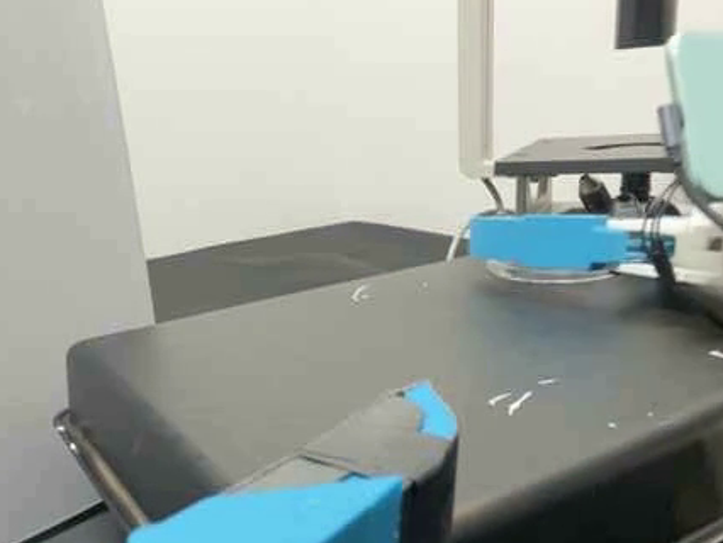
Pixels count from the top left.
> Measure the straight-line distance from the point at (145, 477) to the point at (204, 229). Use cm. Use a full sentence.
A string stretched from the point at (145, 477) to the point at (204, 229) would measure 102 centimeters.
> Measure the straight-line distance from the point at (308, 124) to the point at (153, 104). Use cm. Use a full sentence.
A string stretched from the point at (308, 124) to the point at (153, 104) would measure 30 centimeters.
> Measure the straight-line distance from the point at (577, 528) to the point at (138, 369). Use cm. Use a full sentence.
A string stretched from the point at (577, 528) to the point at (138, 369) would measure 22 centimeters.
> Depth reading at the point at (145, 477)? Use cm. Use a full sentence.
Along the camera's viewing axis, the point at (145, 477) is 32 centimeters out.
